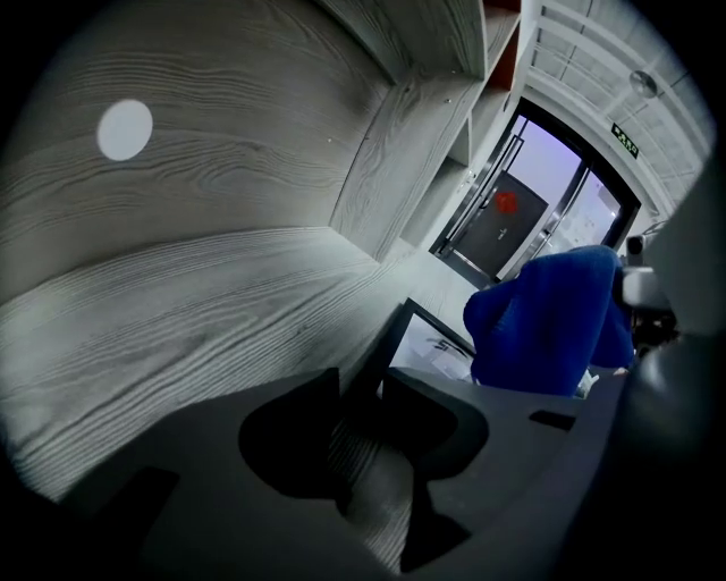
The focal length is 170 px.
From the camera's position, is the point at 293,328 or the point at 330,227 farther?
the point at 330,227

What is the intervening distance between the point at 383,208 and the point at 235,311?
0.24 metres

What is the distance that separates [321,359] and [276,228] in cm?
20.8

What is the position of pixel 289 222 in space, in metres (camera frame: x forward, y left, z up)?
(0.247, 0.113, 0.105)

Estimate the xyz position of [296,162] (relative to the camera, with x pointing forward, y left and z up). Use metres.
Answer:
(0.185, 0.085, 0.166)

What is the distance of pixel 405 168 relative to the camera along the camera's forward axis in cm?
21.7

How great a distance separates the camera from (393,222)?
25.4 centimetres

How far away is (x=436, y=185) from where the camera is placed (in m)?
0.41

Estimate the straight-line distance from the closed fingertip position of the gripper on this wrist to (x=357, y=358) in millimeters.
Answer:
22

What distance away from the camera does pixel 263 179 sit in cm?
17.0

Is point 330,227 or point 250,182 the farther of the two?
point 330,227

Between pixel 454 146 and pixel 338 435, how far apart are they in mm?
486

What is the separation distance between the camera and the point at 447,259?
317.9 cm

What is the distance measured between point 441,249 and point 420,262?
10.213 ft

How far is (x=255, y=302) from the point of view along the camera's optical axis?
0.12 metres

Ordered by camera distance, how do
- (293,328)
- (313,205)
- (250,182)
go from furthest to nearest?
(313,205), (250,182), (293,328)

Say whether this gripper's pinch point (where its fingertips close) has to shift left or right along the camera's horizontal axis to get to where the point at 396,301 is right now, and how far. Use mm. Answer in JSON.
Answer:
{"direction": "right", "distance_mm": 36}

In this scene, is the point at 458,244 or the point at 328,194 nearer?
the point at 328,194

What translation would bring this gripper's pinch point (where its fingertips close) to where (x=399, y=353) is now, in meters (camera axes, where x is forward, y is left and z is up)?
(0.033, -0.025, -0.002)

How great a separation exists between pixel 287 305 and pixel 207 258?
0.10 meters

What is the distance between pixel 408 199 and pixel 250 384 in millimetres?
274

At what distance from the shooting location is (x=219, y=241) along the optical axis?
157 mm

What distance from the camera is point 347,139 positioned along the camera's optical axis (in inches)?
8.31

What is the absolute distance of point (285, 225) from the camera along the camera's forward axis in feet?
0.80

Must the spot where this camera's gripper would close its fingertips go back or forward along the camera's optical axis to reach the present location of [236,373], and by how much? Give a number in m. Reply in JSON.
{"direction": "back", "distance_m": 0.029}

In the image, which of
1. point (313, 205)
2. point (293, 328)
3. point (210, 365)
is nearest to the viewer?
point (210, 365)

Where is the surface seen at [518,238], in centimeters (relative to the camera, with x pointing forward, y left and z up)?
(242.0, -286.7, 93.6)
